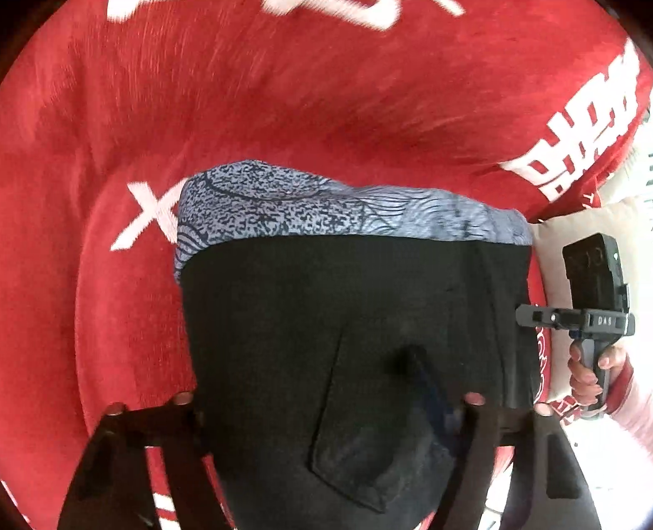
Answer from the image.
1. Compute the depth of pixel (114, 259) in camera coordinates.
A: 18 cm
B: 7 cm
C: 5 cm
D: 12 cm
D
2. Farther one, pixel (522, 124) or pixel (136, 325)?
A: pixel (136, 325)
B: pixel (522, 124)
B
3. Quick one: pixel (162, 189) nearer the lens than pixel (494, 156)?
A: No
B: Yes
B
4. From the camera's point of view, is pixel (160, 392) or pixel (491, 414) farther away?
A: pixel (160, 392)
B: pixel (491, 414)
A
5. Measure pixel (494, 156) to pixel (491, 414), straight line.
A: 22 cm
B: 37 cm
A
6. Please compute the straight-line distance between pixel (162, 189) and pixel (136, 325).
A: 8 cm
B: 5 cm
A
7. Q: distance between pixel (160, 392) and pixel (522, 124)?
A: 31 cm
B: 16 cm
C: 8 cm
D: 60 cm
A
